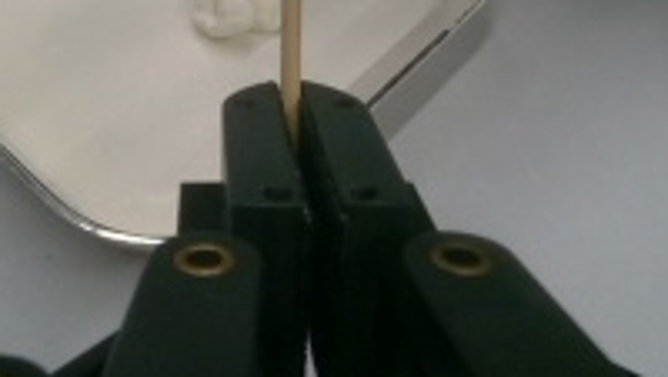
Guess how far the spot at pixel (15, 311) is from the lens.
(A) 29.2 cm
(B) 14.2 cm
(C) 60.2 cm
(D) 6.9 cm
(B)
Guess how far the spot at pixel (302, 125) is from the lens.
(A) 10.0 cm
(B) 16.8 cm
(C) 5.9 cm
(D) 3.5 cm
(A)
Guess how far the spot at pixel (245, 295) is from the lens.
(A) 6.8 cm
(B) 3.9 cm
(A)
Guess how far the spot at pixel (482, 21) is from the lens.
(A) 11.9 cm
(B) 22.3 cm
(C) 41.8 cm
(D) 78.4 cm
(B)
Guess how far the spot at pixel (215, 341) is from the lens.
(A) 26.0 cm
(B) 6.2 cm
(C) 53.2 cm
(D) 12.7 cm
(B)
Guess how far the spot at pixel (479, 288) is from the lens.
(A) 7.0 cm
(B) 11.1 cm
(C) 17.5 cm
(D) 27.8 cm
(A)
